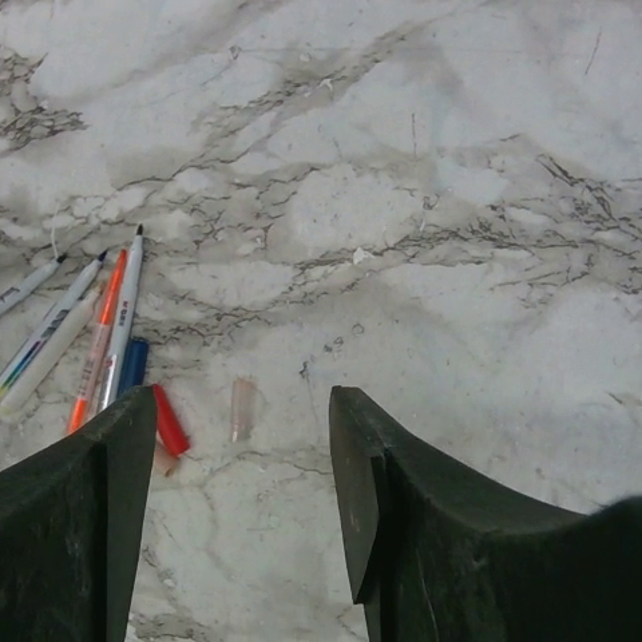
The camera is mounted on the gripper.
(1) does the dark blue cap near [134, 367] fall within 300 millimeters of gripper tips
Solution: Yes.
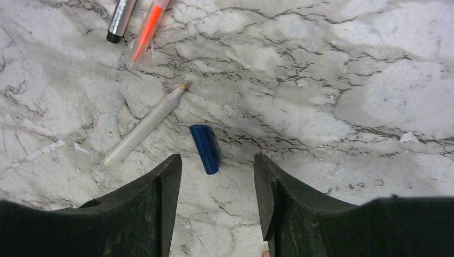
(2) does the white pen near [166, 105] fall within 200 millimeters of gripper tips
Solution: Yes.
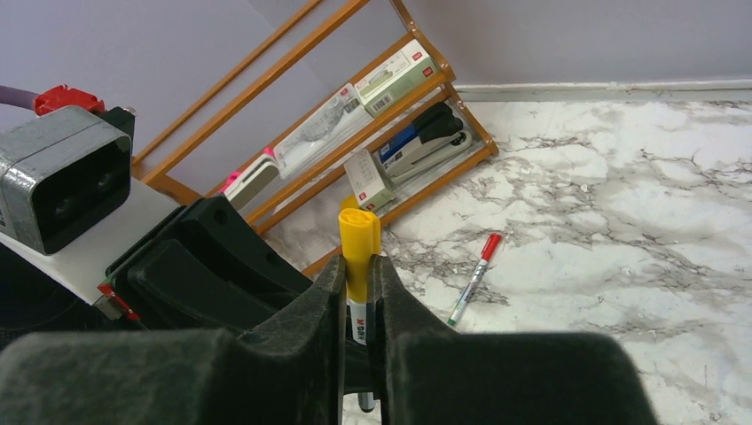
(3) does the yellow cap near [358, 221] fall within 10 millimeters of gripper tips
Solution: No.
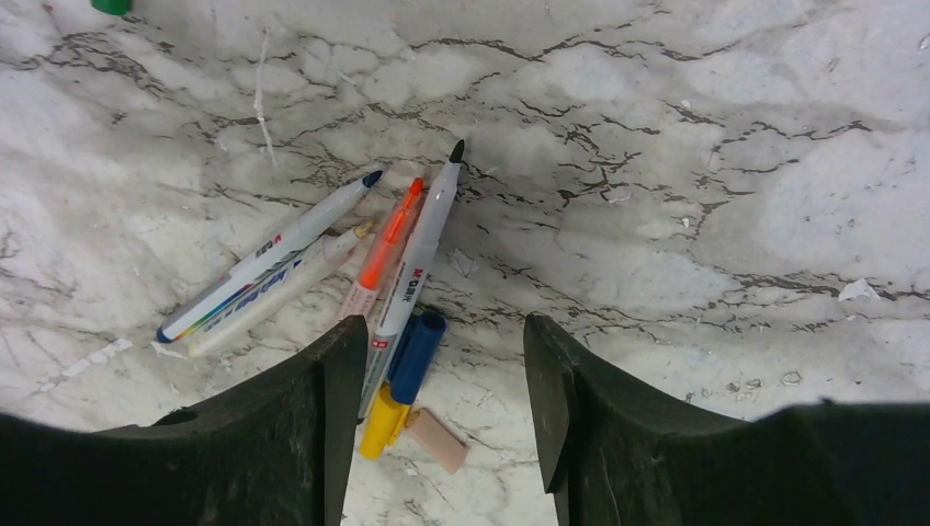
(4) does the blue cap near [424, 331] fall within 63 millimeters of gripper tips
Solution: Yes.
